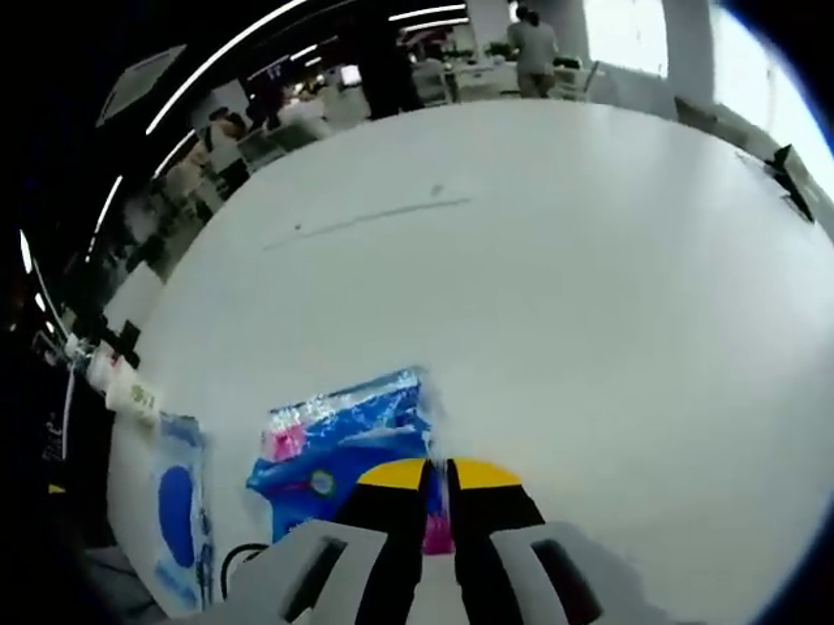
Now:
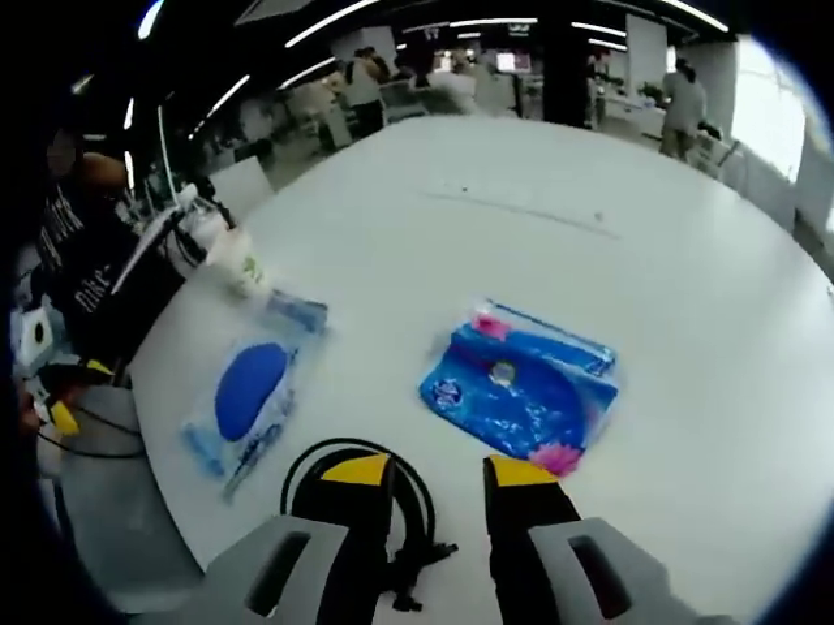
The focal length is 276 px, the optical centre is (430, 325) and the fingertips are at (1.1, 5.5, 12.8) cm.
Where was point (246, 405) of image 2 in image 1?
[181, 531]
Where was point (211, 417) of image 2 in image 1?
[167, 550]
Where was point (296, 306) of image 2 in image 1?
[177, 424]
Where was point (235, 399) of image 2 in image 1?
[172, 528]
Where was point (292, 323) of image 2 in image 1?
[180, 442]
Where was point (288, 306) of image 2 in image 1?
[172, 425]
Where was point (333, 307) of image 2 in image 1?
[207, 411]
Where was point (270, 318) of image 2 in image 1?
[166, 442]
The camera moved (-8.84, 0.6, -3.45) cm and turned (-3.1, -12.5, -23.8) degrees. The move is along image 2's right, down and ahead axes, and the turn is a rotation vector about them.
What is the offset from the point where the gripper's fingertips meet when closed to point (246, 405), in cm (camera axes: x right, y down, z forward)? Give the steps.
In image 1: (181, 531)
Lens distortion: too large to triangulate
Depth: about 21.5 cm
Right of the camera: about -17.7 cm
Down from the camera: about 7.8 cm
Offset = (right, down, depth) - fingertips = (-17.7, 7.8, 21.5) - (1.1, 5.5, 12.8) = (-18.8, 2.3, 8.7) cm
Is that point where the fingertips would close? no
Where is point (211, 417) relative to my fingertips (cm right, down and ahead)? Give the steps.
In image 1: (167, 550)
Lens distortion: too large to triangulate
Depth: about 21.3 cm
Right of the camera: about -23.4 cm
Down from the camera: about 9.8 cm
Offset = (right, down, depth) - fingertips = (-23.4, 9.8, 21.3) - (1.1, 5.5, 12.8) = (-24.5, 4.3, 8.5) cm
Is that point where the fingertips would close? no
